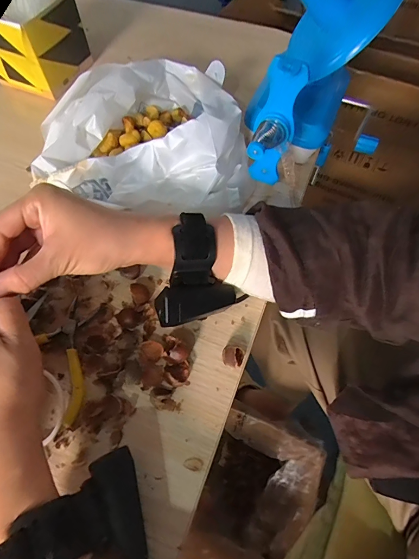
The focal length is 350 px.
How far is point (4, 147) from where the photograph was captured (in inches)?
18.17

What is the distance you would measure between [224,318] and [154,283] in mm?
82

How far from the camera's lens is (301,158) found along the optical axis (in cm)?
41.8

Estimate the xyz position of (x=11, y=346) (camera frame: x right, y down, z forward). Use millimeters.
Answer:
(-140, 47, 244)

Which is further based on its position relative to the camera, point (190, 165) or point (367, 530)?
point (367, 530)

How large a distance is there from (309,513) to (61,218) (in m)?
0.659

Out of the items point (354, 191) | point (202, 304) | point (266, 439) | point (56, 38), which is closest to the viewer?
point (202, 304)

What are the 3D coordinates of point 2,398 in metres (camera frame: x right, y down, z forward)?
(-0.136, 0.078, 0.228)

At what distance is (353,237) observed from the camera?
30.9 cm

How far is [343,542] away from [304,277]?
0.427 meters

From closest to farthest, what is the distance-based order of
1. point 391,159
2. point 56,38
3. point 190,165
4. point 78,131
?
point 190,165, point 78,131, point 56,38, point 391,159

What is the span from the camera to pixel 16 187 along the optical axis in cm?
42.1

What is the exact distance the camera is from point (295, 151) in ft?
1.337

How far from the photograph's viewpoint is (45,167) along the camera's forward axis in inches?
15.19

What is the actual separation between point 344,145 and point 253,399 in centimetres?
72.0

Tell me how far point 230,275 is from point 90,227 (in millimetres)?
126

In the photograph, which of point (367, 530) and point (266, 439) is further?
point (266, 439)

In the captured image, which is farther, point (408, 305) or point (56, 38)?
point (56, 38)

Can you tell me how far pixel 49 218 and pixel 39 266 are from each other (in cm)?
3.7

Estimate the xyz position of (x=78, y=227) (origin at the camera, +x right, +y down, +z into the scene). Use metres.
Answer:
(-0.101, -0.040, 0.268)

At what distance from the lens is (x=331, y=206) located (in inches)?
45.65

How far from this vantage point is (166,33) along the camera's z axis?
1.925 feet

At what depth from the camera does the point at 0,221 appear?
0.851 feet
